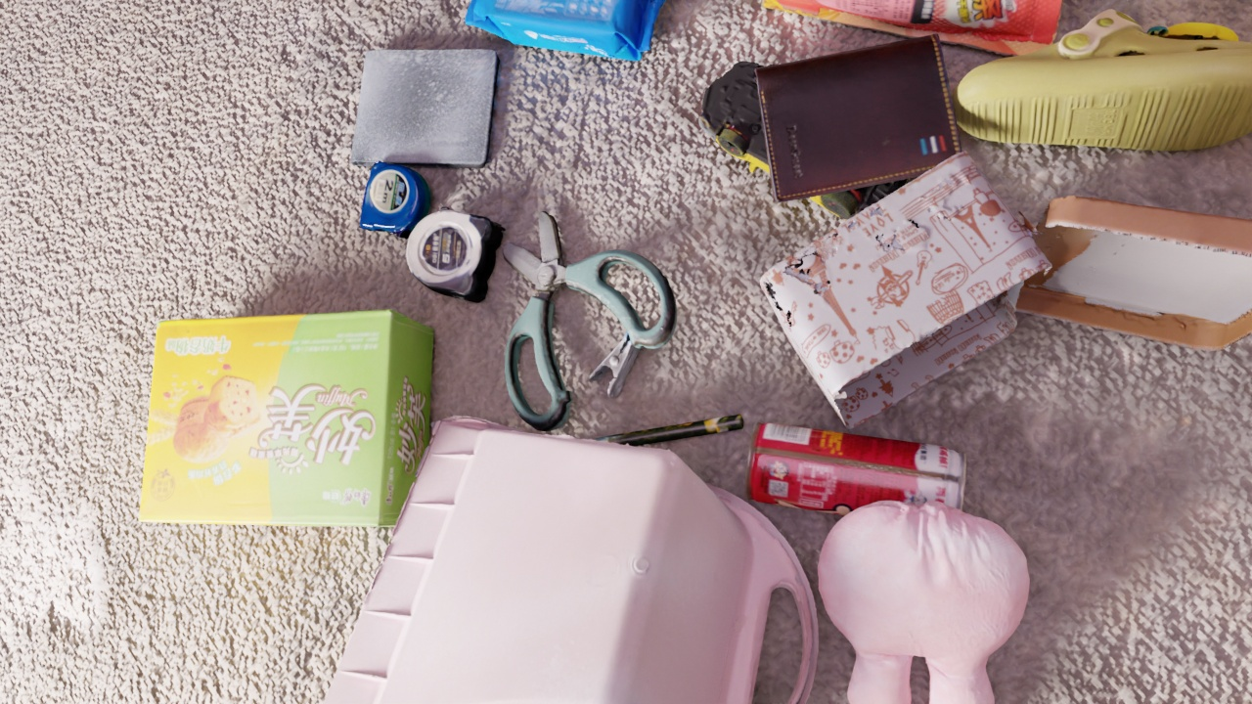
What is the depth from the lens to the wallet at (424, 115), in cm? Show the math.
Opposite edges: (357, 109), (492, 108)
Physical size parallel to the image plane ~ 11.0 cm
Size in the image = sqrt((492 - 357)**2 + (109 - 108)**2) = 135 px
Focal length ~ 900 px
Depth = focal length * physical size / size in the image = 900 * 11.0 / 135 = 73.3 cm
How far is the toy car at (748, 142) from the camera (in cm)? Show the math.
Opposite edges: (711, 84), (865, 206)
Physical size parallel to the image plane ~ 13.8 cm
Size in the image = sqrt((865 - 711)**2 + (206 - 84)**2) = 196 px
Depth = focal length * physical size / size in the image = 900 * 13.8 / 196 = 63.4 cm
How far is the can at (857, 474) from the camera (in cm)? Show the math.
Opposite edges: (750, 460), (963, 489)
Physical size parallel to the image plane ~ 14.0 cm
Size in the image = sqrt((963 - 750)**2 + (489 - 460)**2) = 215 px
Depth = focal length * physical size / size in the image = 900 * 14.0 / 215 = 58.6 cm
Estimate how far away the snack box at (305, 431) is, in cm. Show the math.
Opposite edges: (147, 418), (431, 418)
Physical size parallel to the image plane ~ 21.7 cm
Size in the image = 431 - 147 = 284 px
Depth = focal length * physical size / size in the image = 900 * 21.7 / 284 = 68.8 cm
